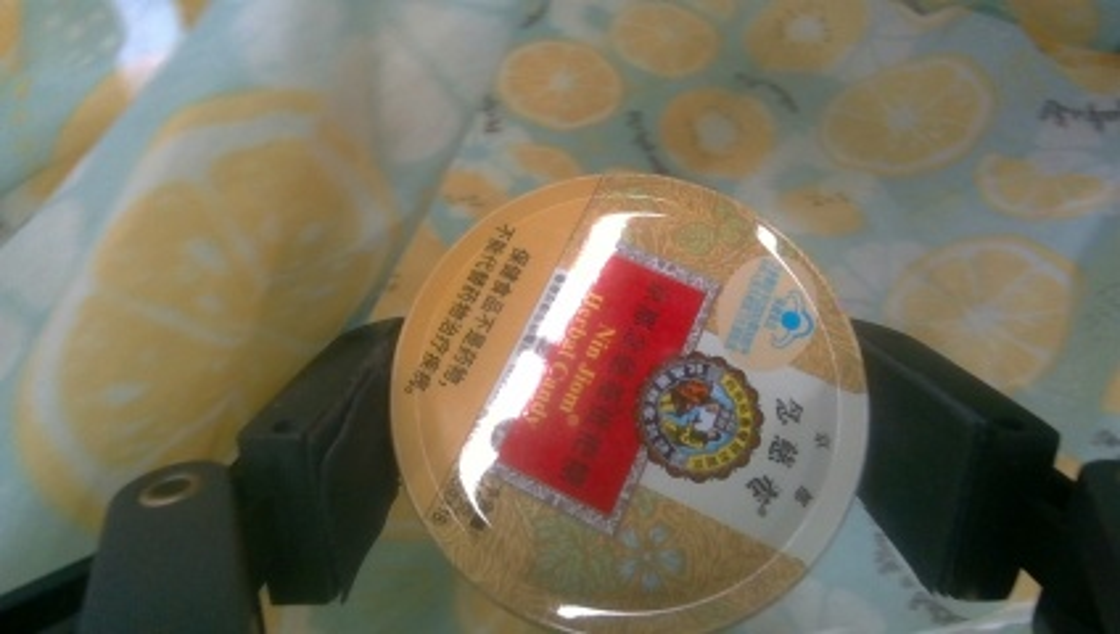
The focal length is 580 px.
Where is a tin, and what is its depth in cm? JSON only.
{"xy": [630, 402], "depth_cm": 7.3}
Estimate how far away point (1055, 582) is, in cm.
6.3
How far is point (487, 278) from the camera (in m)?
0.08
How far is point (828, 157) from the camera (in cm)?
21.4
